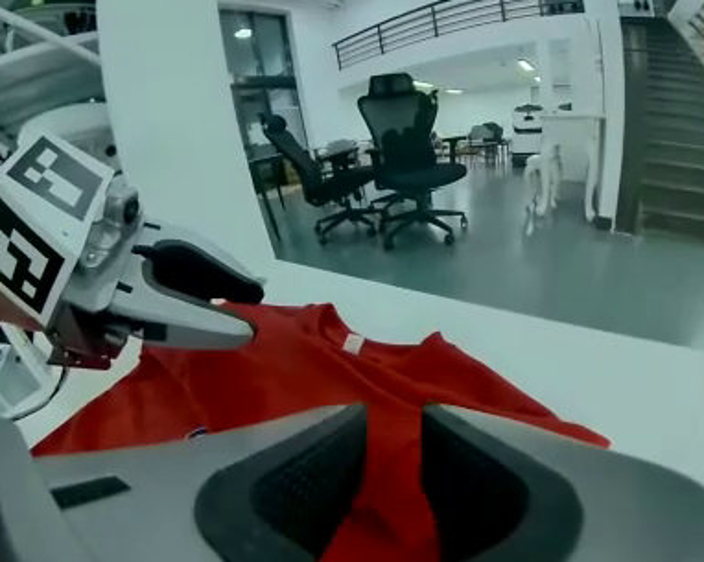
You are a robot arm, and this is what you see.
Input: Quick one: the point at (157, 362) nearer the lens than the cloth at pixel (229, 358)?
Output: no
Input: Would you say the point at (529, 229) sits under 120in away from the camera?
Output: yes
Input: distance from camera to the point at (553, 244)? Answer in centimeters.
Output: ~140.3cm
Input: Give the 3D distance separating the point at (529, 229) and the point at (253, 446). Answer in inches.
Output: ~81.1in
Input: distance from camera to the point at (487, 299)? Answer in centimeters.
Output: ~111.9cm
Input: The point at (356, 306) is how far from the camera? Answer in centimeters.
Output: ~35.3cm
